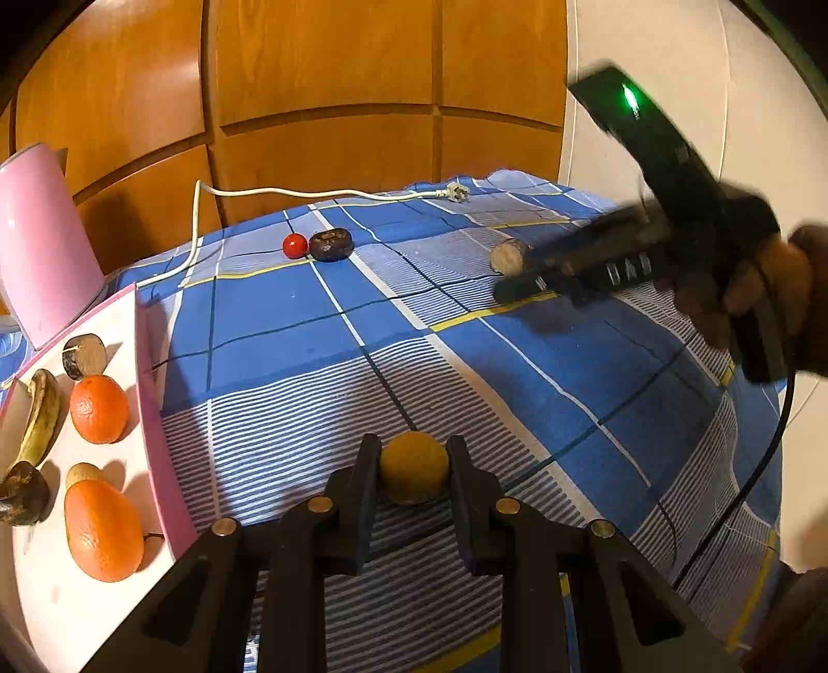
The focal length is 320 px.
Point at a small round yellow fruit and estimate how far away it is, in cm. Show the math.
Position in the image: (414, 474)
Opposite edges: (414, 430), (414, 505)
Span in pixels = 505 - 430 = 75 px
Real span ≈ 2.6 cm
Distance from the camera = focal length × real span / span in pixels = 320 × 2.6 / 75 = 11.1 cm
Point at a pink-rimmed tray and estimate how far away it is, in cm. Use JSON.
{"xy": [150, 393], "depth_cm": 13.1}
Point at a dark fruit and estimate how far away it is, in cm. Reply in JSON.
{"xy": [331, 243], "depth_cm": 27.2}
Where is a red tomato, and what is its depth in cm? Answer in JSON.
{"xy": [294, 244], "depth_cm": 27.9}
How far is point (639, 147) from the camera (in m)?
0.09
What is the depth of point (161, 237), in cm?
35.6
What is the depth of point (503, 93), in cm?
46.4
